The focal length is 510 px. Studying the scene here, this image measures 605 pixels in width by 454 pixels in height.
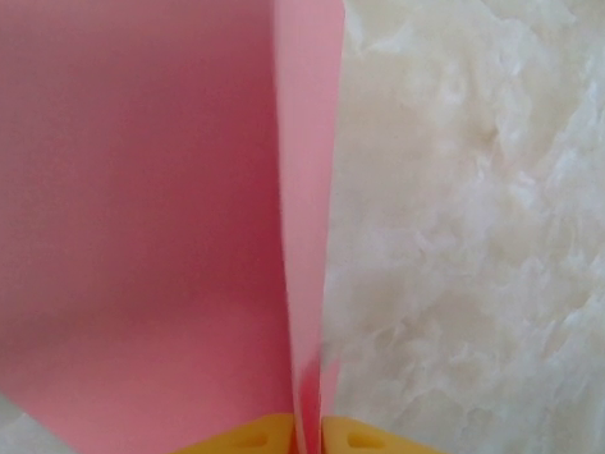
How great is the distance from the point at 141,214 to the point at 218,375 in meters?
0.048

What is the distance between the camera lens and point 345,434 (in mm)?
79

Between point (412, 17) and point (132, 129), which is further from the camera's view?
point (412, 17)

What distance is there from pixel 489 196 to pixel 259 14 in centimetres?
11.9

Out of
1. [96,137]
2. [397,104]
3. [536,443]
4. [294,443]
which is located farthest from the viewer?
[536,443]

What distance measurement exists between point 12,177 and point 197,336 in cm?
5.7

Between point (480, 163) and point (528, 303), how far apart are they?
0.247ft

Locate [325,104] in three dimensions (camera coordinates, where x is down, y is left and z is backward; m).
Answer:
(-0.037, -0.007, -0.155)

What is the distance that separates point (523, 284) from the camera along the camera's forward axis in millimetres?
225

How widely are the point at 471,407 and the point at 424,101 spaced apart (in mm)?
128

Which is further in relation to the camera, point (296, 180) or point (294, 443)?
point (296, 180)

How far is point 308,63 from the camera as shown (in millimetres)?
150

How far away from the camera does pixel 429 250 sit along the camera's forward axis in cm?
18.6

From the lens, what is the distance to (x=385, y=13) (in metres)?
0.165

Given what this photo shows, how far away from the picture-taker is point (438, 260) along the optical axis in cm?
19.0

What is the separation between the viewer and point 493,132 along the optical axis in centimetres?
20.3

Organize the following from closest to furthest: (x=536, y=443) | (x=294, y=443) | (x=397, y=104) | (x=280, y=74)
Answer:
1. (x=294, y=443)
2. (x=280, y=74)
3. (x=397, y=104)
4. (x=536, y=443)

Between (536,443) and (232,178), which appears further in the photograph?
(536,443)

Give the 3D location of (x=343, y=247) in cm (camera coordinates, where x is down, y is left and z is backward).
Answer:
(0.7, -1.3, -16.2)

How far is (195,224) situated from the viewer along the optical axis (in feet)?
0.422

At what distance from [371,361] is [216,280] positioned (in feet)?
0.229

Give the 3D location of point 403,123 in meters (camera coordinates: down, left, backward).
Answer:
(-0.035, -0.034, -0.174)

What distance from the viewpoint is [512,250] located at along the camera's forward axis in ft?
0.713
